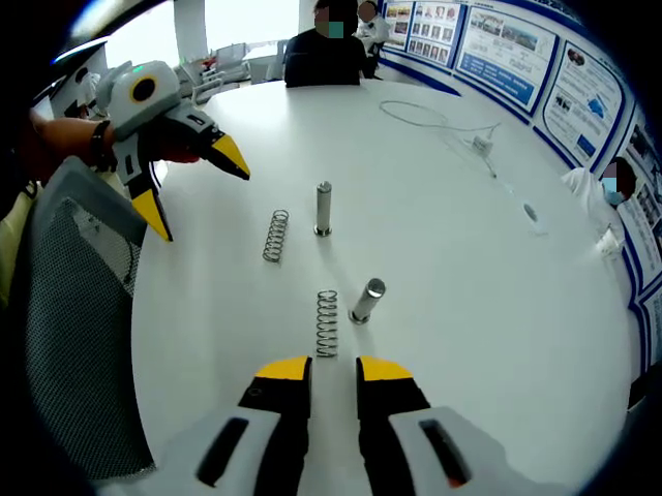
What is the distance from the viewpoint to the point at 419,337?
0.526 ft

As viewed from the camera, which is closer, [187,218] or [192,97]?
[187,218]

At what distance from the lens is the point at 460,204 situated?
251mm

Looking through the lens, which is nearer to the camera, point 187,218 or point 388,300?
point 388,300

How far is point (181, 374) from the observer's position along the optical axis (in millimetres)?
127

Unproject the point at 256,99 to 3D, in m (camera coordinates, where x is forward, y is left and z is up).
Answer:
(0.422, 0.199, 0.393)

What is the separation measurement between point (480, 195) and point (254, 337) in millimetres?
341

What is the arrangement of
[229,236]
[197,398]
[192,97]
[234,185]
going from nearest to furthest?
[197,398]
[229,236]
[234,185]
[192,97]

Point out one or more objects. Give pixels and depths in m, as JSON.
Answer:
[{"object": "spring", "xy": [327, 324], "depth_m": 0.163}, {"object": "pin", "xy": [368, 301], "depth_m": 0.125}]

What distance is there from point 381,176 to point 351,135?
11.2cm

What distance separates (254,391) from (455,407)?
159 millimetres

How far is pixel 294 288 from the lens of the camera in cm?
17.7

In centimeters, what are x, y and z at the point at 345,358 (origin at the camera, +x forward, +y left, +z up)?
(15.0, -0.8, -7.7)

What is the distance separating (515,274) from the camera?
199mm

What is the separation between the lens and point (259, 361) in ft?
0.471

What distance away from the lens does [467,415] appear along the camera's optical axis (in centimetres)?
12.1

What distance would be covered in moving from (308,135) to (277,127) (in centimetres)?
6.9

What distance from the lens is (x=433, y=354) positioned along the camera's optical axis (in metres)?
0.152
